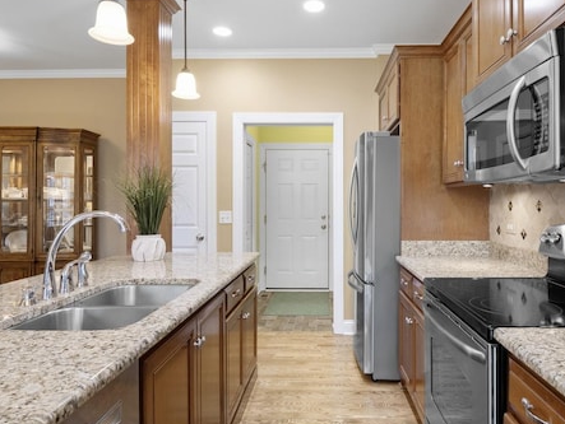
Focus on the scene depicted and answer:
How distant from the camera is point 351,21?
125 inches

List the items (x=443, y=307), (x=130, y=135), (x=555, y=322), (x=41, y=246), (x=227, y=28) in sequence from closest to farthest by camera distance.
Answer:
(x=555, y=322), (x=443, y=307), (x=130, y=135), (x=227, y=28), (x=41, y=246)

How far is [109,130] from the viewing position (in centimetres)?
460

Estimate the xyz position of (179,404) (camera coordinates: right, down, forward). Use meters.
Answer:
(-0.32, 0.61, 1.37)

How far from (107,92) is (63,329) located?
367 centimetres

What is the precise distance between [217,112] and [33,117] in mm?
2157

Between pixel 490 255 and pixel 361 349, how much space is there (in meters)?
1.08

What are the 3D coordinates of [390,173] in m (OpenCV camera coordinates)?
(0.72, -0.25, 2.68)

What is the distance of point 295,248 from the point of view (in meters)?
5.66

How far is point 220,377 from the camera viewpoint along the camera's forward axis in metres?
1.88

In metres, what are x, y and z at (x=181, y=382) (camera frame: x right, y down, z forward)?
(-0.32, 0.55, 1.39)

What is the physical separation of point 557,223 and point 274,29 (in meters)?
2.56

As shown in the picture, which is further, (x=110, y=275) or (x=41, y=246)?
(x=41, y=246)

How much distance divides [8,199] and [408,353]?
156 inches

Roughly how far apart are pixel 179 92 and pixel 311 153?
2990 mm

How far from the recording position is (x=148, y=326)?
1137 mm

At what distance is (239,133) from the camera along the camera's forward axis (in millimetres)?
3867

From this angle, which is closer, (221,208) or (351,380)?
(351,380)

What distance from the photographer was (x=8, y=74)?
183 inches

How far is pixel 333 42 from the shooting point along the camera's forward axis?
11.8 ft

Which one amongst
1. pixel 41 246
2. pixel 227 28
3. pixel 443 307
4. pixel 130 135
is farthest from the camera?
pixel 41 246

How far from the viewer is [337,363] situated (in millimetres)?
3107
